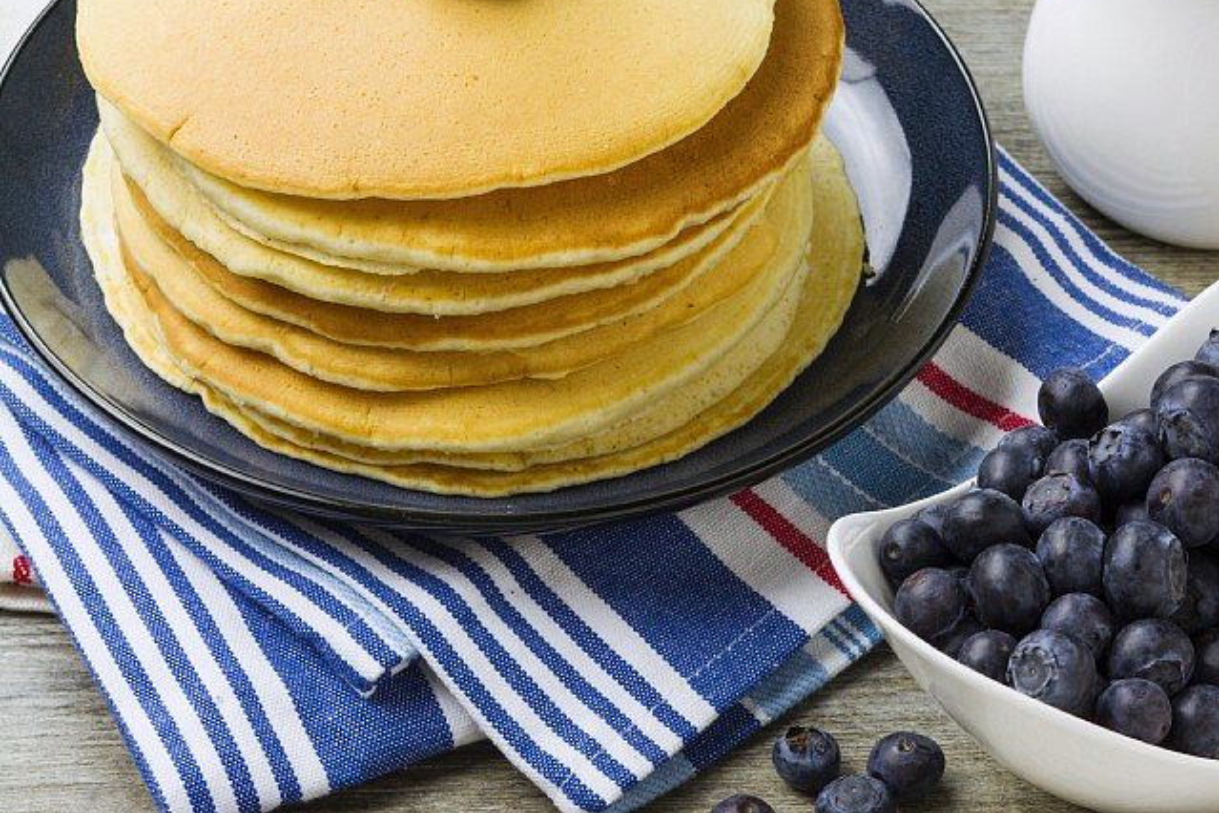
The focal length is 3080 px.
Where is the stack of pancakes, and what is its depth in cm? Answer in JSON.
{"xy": [468, 157], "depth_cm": 66.4}
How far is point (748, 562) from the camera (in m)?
0.731
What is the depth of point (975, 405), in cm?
76.7
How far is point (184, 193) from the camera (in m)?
0.695
